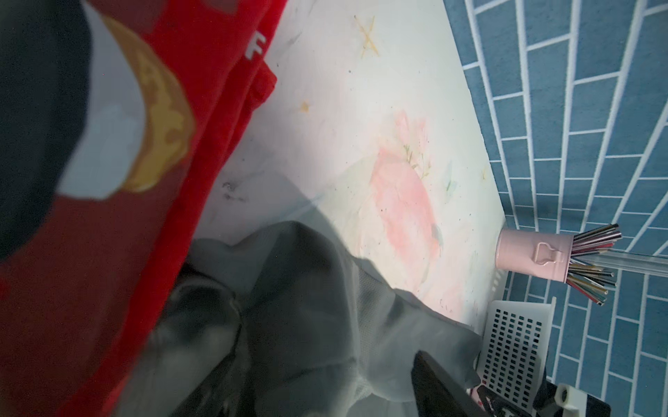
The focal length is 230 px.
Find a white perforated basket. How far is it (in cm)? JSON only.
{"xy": [518, 329], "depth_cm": 48.9}
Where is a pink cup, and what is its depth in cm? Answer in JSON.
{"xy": [534, 254], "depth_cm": 48.5}
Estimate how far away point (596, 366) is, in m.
0.570
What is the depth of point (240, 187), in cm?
11.2
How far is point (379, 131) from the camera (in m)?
0.183
